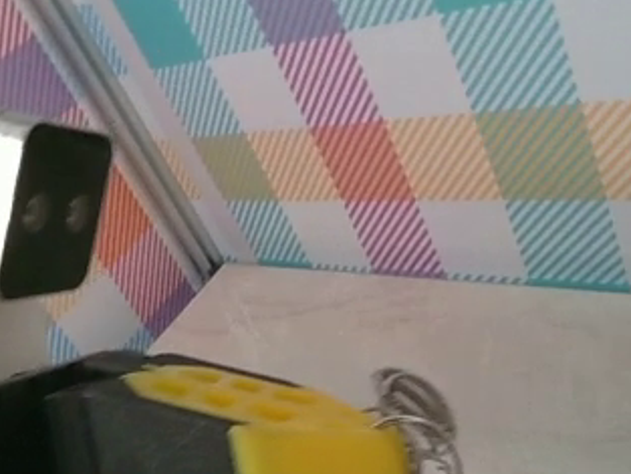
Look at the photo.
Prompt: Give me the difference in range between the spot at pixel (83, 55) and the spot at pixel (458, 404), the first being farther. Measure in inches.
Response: 8.5 inches

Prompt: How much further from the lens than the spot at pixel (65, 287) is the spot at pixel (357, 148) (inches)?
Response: 21.9 inches

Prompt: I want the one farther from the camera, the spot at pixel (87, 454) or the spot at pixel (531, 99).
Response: the spot at pixel (531, 99)

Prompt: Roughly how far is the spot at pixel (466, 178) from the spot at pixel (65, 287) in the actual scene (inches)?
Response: 21.5 inches

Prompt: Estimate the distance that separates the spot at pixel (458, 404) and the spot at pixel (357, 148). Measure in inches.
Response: 10.0 inches

